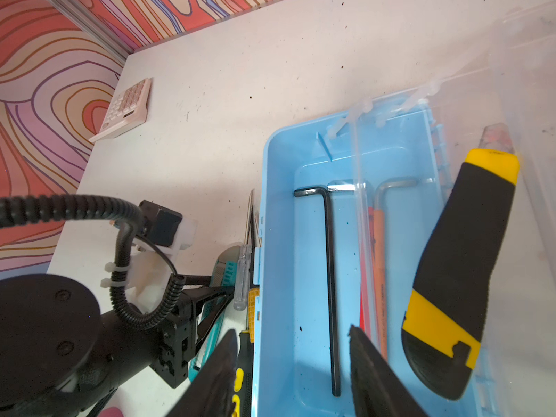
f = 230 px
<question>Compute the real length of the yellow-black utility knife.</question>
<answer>14 centimeters</answer>
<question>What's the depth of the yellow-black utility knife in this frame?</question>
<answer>13 centimeters</answer>
